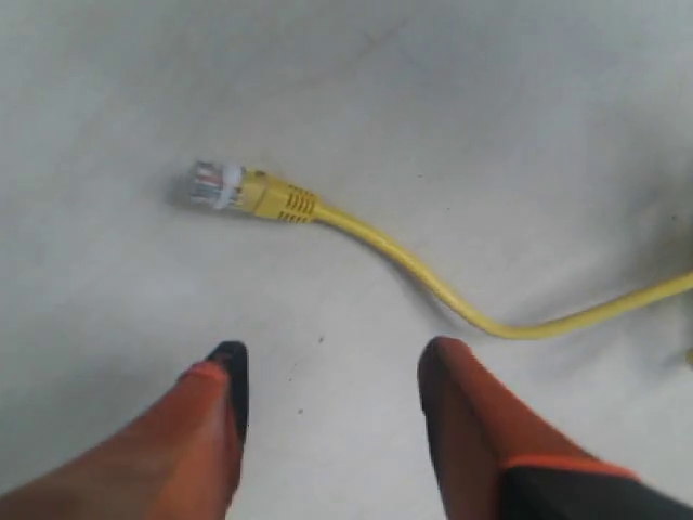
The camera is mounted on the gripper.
Q: Could you estimate how far pixel [221, 238] is from the camera (cm)? Return JSON.
A: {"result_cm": 17.4}
Q: Hey, which is nearer the camera, pixel [407, 402] or the free plug? Return JSON.
A: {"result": "free plug"}
Q: Distance of pixel [127, 355] from the lens (cm)? Return JSON.
A: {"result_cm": 17.9}
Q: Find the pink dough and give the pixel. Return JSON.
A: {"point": null}
